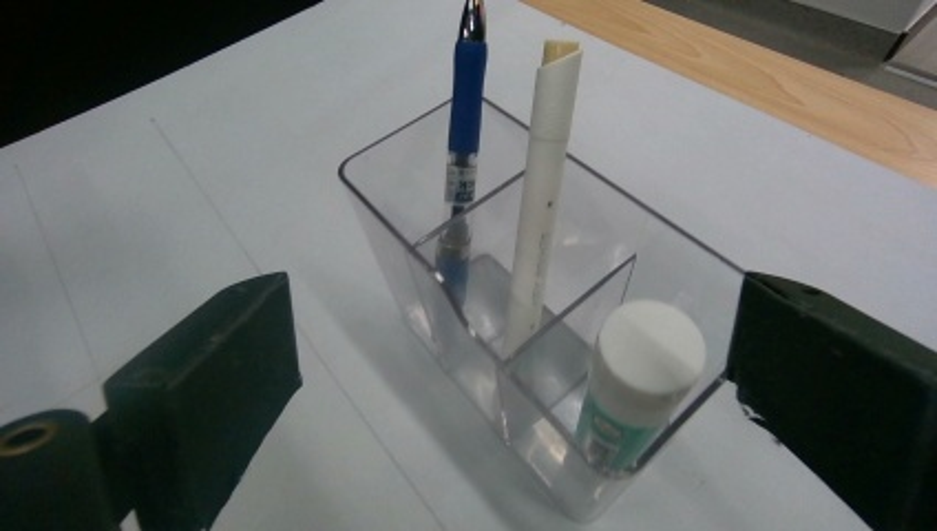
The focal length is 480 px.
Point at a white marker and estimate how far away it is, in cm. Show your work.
Position in the image: (544, 175)
Opposite edges: (521, 192), (558, 198)
Size in the image = sqrt((558 - 521)**2 + (198 - 192)**2) = 37 px
Real size ~ 1.2 cm
Depth = focal length * real size / size in the image = 480 * 1.2 / 37 = 15.6 cm
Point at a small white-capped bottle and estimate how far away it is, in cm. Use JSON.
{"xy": [641, 370], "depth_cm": 11.4}
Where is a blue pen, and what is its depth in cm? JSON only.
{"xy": [465, 100], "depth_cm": 14.7}
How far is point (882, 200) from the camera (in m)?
0.255
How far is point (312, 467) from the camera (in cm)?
20.5
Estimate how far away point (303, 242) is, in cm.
28.0
